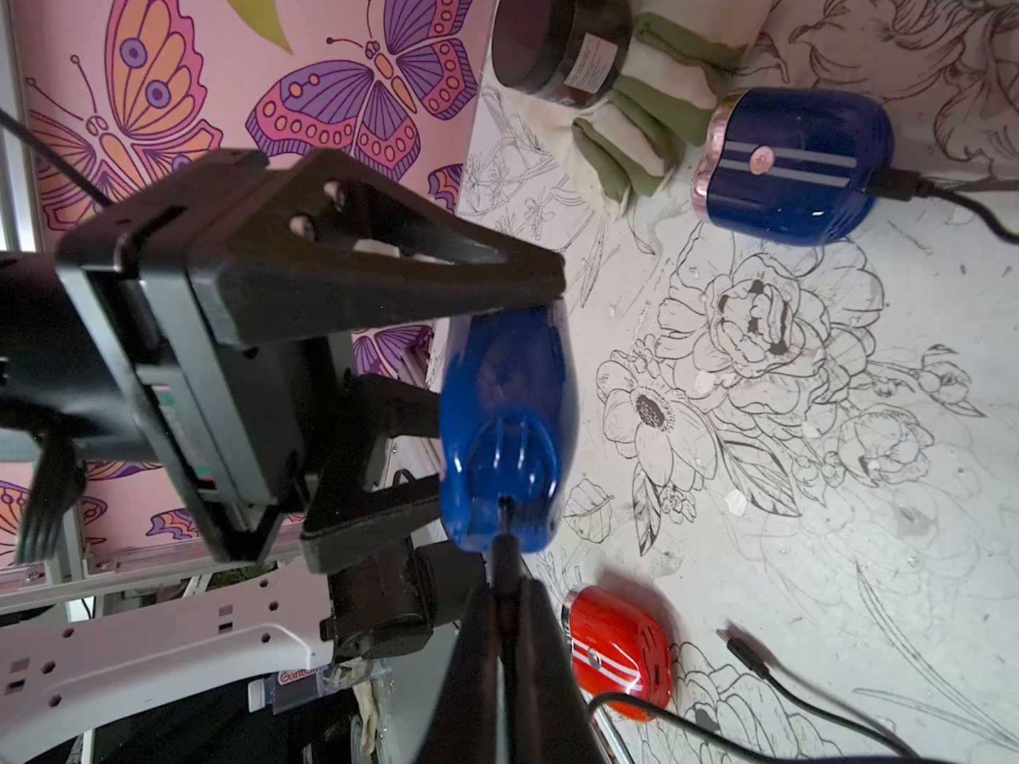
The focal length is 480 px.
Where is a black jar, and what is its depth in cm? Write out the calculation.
Position in the image: (555, 37)
Endpoints: (497, 9), (627, 52)
Apparent span = sqrt((627 - 497)^2 + (52 - 9)^2) = 137 px
Actual span ≈ 8.4 cm
Depth = focal length * actual span / apparent span = 480 * 8.4 / 137 = 29.4 cm
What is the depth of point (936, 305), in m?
0.172
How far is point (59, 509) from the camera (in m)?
0.118
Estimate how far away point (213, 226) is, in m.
0.096
